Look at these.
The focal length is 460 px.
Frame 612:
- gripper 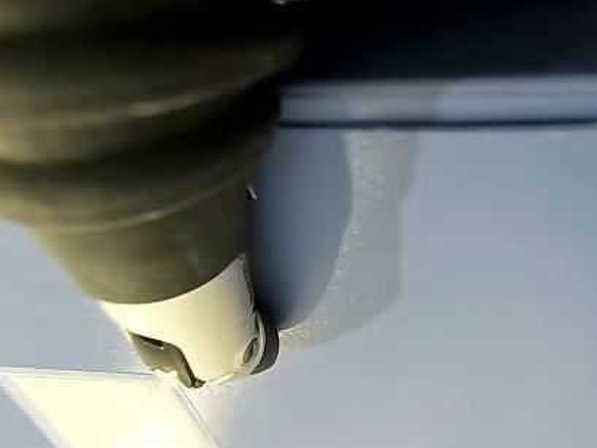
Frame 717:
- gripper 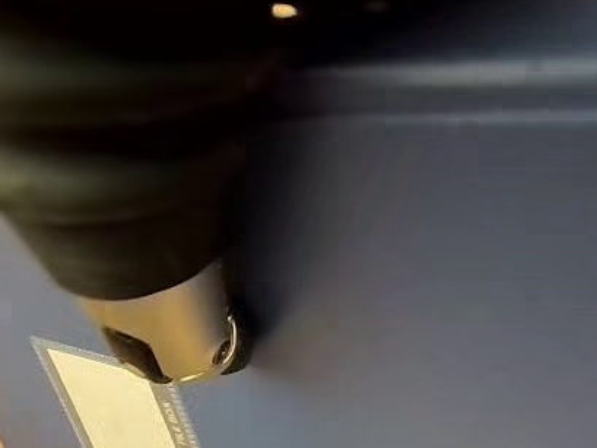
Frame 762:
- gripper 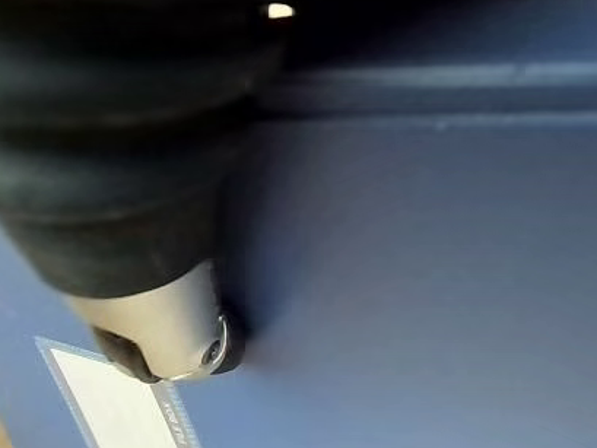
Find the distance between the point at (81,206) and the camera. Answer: Approximately 6.5 cm
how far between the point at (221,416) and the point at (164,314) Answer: Approximately 5.3 cm
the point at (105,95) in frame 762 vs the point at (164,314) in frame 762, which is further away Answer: The point at (164,314) in frame 762
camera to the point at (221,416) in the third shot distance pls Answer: Approximately 12.5 cm
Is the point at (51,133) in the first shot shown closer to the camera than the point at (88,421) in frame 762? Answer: Yes
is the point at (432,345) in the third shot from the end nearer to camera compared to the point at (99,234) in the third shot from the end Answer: No
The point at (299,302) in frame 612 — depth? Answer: Approximately 8.8 cm
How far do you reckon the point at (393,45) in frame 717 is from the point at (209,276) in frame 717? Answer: Approximately 5.1 cm
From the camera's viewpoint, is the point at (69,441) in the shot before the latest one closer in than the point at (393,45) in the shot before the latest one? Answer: No
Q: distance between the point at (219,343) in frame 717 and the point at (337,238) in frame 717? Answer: Approximately 3.3 cm
